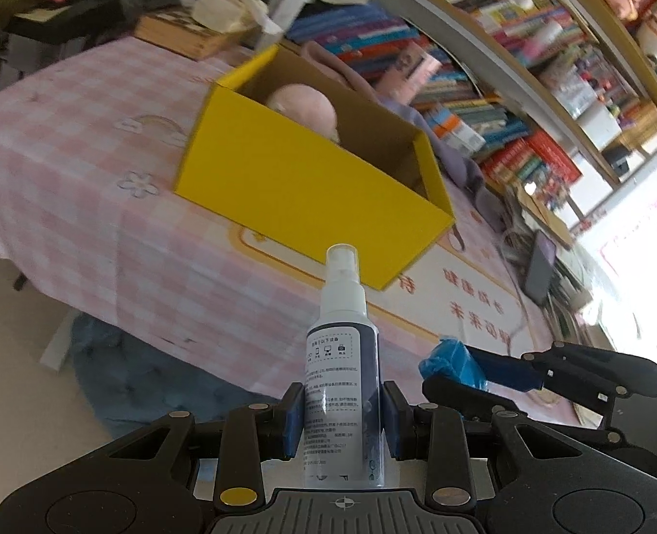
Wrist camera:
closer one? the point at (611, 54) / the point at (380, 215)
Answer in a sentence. Depth-wise, of the point at (611, 54) and the point at (380, 215), the nearer is the point at (380, 215).
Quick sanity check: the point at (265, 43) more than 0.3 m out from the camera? Yep
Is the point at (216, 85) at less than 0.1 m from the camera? Nope
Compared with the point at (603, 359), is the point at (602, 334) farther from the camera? Yep
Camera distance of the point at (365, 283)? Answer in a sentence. The distance between the lens and the point at (365, 283) is 0.375 m.
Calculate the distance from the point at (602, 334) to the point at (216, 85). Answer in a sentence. distance from the point at (602, 334) to the point at (216, 85) is roughly 0.701 m
